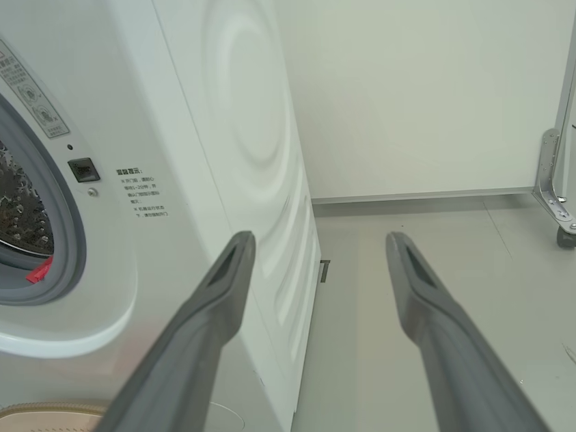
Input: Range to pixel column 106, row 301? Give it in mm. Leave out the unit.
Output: 399
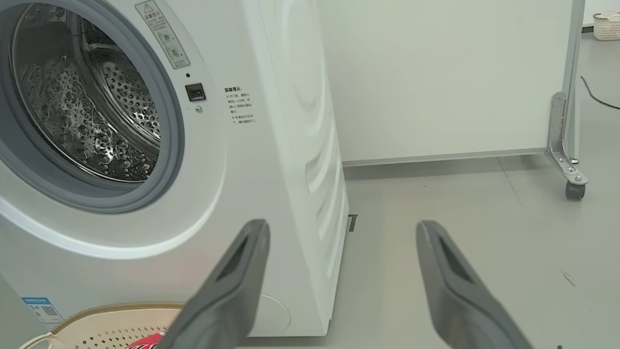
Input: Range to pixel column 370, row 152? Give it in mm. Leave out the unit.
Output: 1190
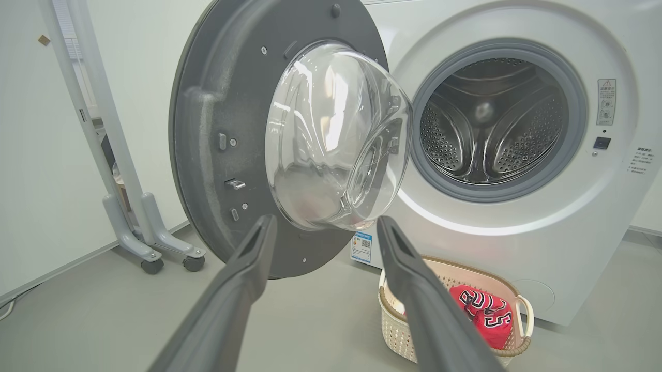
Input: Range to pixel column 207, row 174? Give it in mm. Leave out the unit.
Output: 248
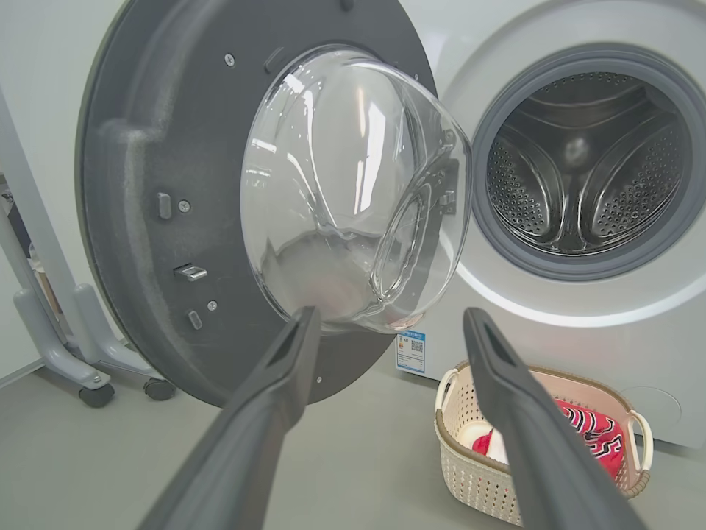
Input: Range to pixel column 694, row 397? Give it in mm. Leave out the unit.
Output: 518
